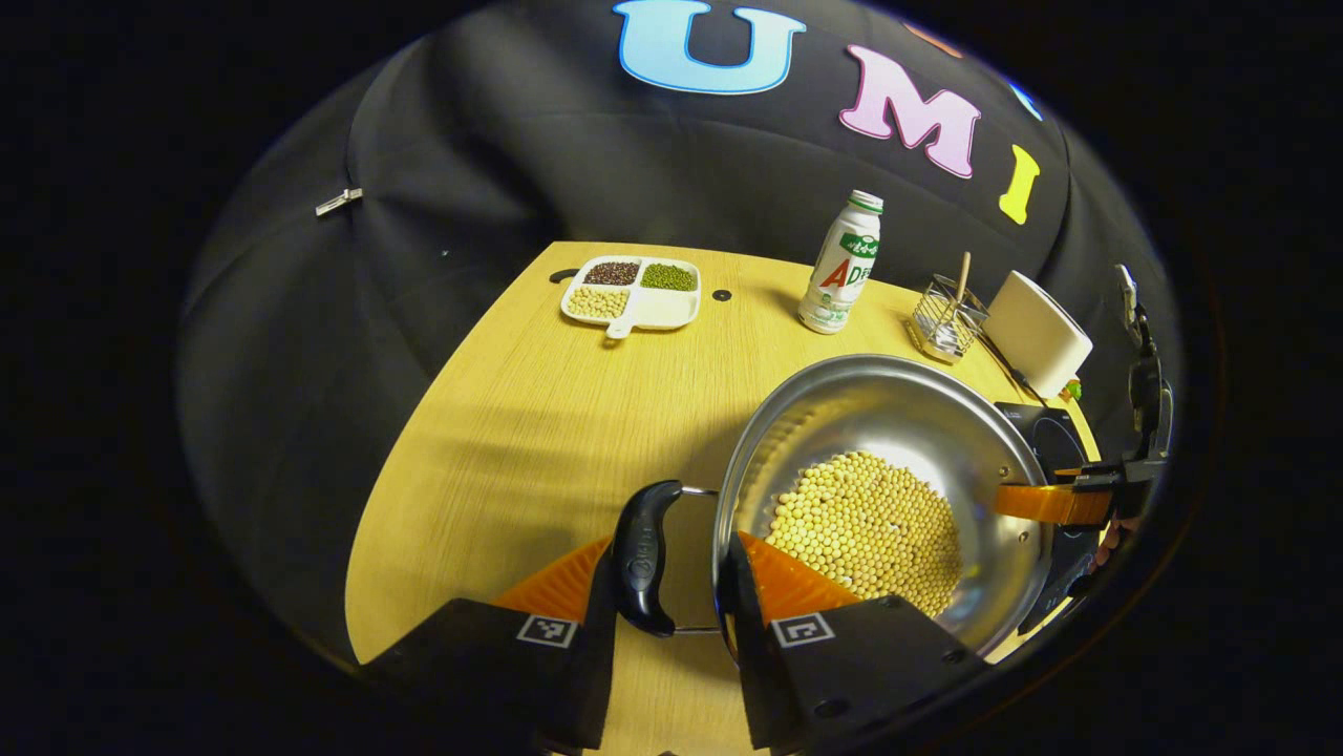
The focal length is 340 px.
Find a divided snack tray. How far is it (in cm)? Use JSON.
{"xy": [659, 308], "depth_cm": 37.0}
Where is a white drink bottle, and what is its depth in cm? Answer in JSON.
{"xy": [846, 258], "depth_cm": 31.1}
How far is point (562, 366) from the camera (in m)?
0.31
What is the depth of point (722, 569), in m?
0.11
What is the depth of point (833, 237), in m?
0.31
